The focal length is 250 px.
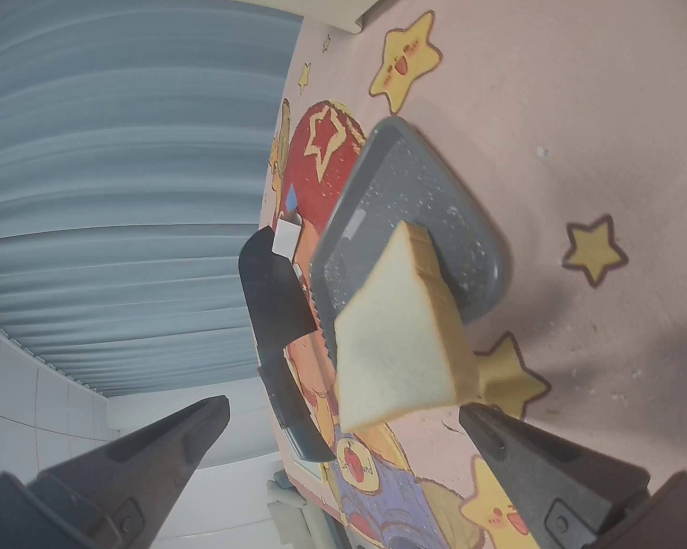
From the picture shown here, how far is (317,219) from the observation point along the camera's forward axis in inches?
9.17

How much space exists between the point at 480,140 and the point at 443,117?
0.080 feet

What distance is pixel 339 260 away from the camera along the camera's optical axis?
186mm

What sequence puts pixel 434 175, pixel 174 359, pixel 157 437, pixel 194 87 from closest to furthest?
pixel 157 437, pixel 434 175, pixel 194 87, pixel 174 359

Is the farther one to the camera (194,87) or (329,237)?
(194,87)

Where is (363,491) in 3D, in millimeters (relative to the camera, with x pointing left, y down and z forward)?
(-19, 209, 185)

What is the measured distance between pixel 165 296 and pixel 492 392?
1.711m

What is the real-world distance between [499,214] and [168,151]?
104.3 cm

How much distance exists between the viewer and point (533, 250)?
0.226 feet

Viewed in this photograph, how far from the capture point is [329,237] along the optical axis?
0.606 feet

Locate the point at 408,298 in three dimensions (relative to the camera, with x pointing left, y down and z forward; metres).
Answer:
(-0.025, 0.009, 0.094)

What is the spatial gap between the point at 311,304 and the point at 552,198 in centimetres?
23.3

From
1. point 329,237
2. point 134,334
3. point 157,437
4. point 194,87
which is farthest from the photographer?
point 134,334

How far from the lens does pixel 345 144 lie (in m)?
0.175

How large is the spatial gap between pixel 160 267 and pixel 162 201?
1.431 feet

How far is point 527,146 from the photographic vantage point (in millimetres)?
65

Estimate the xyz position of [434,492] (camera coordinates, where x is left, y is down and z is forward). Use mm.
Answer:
(-54, 129, 108)

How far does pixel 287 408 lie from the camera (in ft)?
0.643

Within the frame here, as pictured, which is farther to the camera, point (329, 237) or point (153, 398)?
point (153, 398)

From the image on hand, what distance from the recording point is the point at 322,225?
22.0 cm

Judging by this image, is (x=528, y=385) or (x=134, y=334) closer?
(x=528, y=385)

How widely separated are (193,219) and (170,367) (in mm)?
2046

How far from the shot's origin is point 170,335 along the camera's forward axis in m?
1.694
